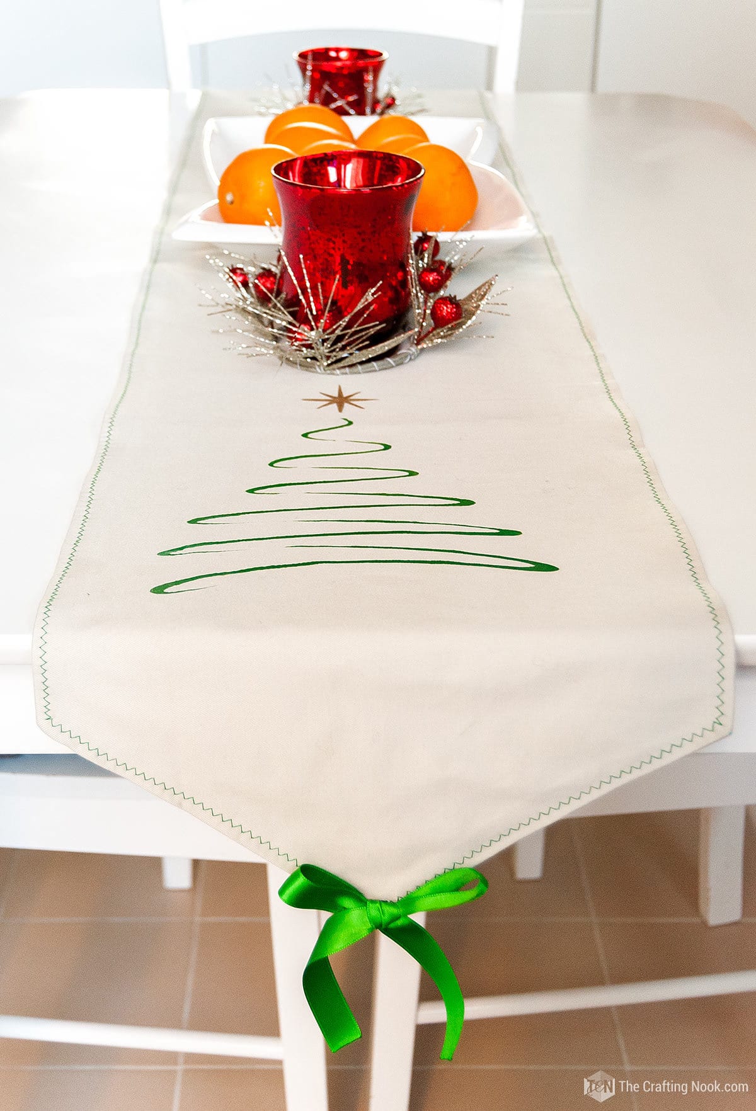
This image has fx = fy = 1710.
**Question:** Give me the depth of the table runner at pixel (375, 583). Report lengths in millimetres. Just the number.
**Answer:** 911

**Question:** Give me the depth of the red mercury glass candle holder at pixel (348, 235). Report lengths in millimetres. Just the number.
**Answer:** 1099

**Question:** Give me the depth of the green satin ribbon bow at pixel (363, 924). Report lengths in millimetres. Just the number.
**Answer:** 947

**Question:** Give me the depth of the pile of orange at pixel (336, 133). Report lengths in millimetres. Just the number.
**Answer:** 1354

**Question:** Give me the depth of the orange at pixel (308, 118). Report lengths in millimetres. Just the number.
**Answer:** 1376

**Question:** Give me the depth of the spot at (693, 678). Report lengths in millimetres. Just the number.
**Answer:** 888

